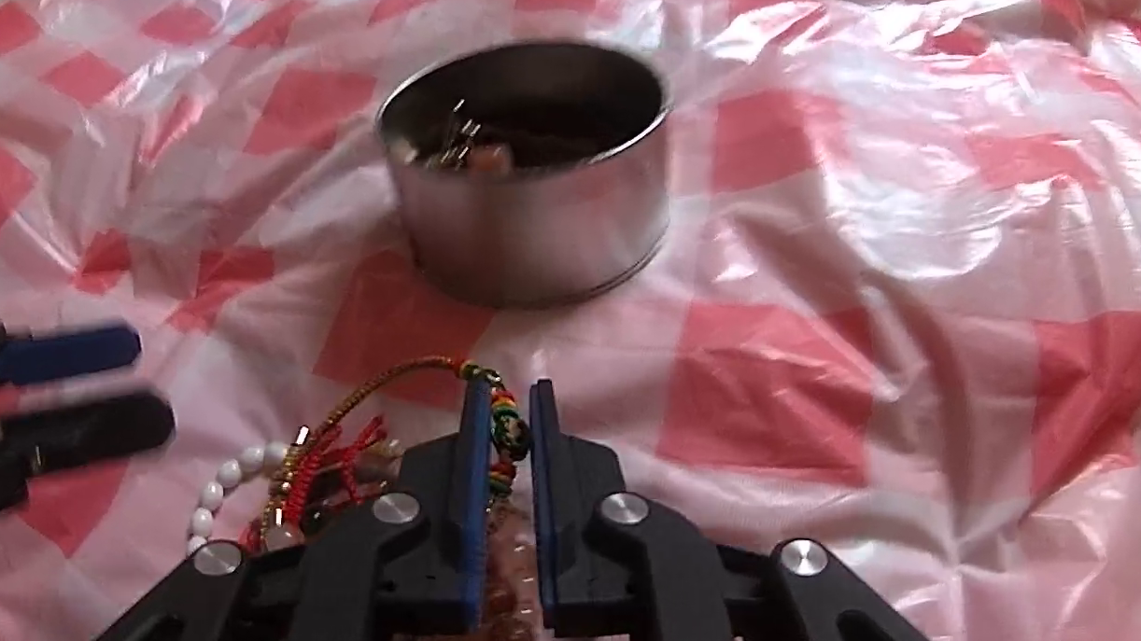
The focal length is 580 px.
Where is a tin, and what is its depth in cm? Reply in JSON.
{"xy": [536, 194], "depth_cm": 15.4}
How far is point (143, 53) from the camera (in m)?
0.346
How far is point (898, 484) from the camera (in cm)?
11.4
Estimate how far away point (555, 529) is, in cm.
7.7
